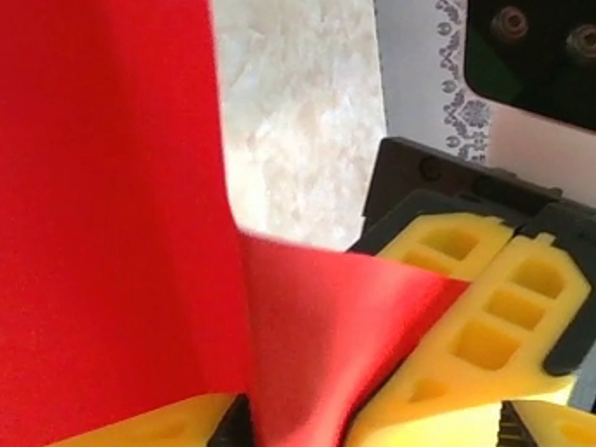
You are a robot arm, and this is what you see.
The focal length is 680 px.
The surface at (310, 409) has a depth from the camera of 10.1 cm.
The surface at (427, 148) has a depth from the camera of 18.1 cm.
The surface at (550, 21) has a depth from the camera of 14.2 cm.
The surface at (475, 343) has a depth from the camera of 12.2 cm.
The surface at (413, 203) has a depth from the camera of 15.4 cm.
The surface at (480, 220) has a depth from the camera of 14.9 cm.
